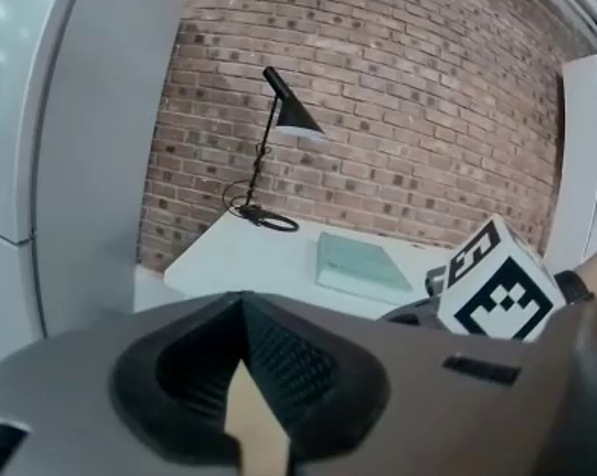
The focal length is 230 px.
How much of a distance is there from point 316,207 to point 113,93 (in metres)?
0.772

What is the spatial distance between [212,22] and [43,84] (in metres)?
0.730

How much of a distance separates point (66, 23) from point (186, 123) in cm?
56.4

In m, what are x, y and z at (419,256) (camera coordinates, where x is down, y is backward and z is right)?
(0.074, -0.812, 0.421)

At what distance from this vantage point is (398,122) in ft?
2.717

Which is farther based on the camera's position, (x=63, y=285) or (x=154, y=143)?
(x=154, y=143)

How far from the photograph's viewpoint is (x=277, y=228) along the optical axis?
66.9 cm

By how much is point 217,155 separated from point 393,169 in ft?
2.263

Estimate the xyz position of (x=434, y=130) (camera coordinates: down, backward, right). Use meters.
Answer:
(-0.408, -0.858, 0.584)

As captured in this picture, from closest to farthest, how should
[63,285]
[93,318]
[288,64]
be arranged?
[63,285] < [93,318] < [288,64]

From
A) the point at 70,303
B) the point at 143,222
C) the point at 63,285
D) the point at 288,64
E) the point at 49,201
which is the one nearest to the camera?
the point at 49,201

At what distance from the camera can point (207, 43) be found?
2.051ft

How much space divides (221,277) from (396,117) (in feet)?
2.857

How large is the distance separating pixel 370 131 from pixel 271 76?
430mm

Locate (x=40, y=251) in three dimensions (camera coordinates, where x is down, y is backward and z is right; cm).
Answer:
(6.8, -30.6, -53.3)

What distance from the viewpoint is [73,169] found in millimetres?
343

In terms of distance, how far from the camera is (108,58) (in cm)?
30.8

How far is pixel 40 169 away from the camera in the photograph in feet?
0.822

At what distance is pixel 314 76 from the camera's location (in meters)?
0.732

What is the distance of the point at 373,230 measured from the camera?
3.113 ft

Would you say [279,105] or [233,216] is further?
[279,105]

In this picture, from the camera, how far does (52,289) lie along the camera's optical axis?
36.6 centimetres

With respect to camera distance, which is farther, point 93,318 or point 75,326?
point 93,318
